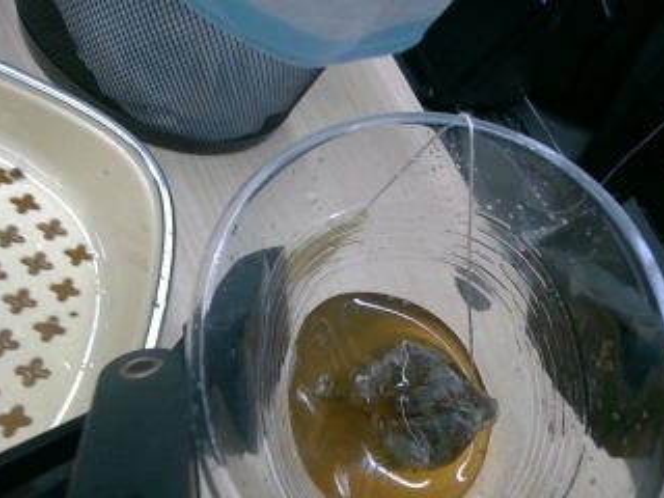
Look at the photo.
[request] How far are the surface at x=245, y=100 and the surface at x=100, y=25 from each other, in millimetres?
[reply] Approx. 87 mm.
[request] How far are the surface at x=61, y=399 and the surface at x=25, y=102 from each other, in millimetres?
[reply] Approx. 88 mm.
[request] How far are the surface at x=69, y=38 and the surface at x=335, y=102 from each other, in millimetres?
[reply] Approx. 230 mm.
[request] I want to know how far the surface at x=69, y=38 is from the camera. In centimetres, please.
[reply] Approx. 27 cm.
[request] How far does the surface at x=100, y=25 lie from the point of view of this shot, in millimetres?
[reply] Approx. 254 mm.
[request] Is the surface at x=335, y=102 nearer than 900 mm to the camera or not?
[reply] Yep.
